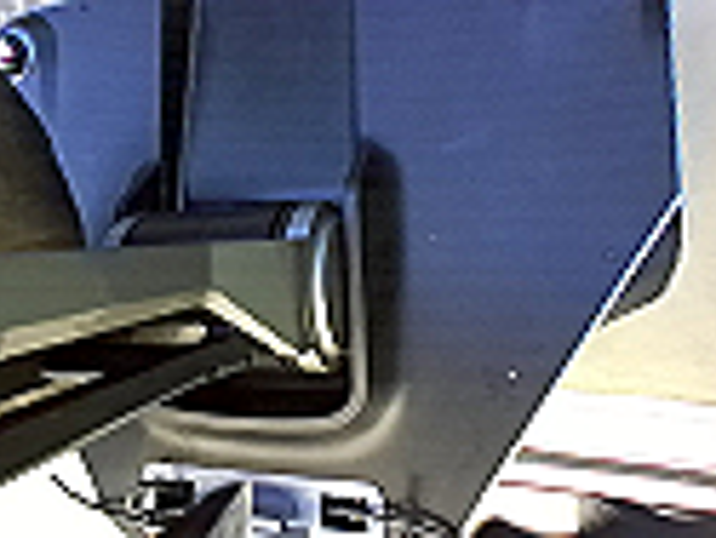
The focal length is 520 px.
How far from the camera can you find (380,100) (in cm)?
40.4

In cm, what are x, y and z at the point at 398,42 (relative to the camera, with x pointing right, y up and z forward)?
(3.1, 17.5, 40.1)

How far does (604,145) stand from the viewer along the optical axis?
37.2cm

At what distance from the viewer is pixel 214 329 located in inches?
11.38

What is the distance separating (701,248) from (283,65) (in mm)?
513

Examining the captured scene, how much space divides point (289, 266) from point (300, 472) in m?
0.200

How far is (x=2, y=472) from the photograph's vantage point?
0.163 meters

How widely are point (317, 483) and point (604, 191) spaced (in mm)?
313

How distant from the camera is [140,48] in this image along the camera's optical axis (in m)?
0.469

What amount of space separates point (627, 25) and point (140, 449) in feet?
1.734

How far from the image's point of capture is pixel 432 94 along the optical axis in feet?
1.297

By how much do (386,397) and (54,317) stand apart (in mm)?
268

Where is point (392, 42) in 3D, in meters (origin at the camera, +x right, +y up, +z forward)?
(0.026, 0.176, 0.402)

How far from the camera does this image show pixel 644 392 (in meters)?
0.664

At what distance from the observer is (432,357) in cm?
39.1

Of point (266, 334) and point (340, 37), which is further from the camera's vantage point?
point (340, 37)

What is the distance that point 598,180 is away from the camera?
372 mm

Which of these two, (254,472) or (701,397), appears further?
(701,397)

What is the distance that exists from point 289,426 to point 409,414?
9.3 centimetres

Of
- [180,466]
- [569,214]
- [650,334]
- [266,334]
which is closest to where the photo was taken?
[266,334]

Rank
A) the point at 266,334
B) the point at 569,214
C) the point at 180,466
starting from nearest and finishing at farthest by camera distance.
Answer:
the point at 266,334
the point at 569,214
the point at 180,466

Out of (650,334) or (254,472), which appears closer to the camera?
(254,472)

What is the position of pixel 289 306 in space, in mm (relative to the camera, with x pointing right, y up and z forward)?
(-42, -23, 317)
